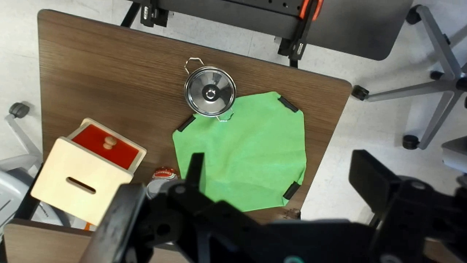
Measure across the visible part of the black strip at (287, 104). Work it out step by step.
True span ≈ 4.9 cm
Endpoints: (279, 98), (296, 111)
Span in pixels = √((296 − 279)² + (111 − 98)²) = 21 px
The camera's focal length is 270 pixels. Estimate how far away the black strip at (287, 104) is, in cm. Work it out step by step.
Depth = focal length × true span ÷ span in pixels = 270 × 4.9 ÷ 21 = 63.0 cm
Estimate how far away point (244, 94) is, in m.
0.575
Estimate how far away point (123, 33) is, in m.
0.524
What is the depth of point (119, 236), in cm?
8.7
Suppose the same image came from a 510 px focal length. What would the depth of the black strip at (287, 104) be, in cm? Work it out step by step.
Depth = focal length × true span ÷ span in pixels = 510 × 4.9 ÷ 21 = 119.0 cm
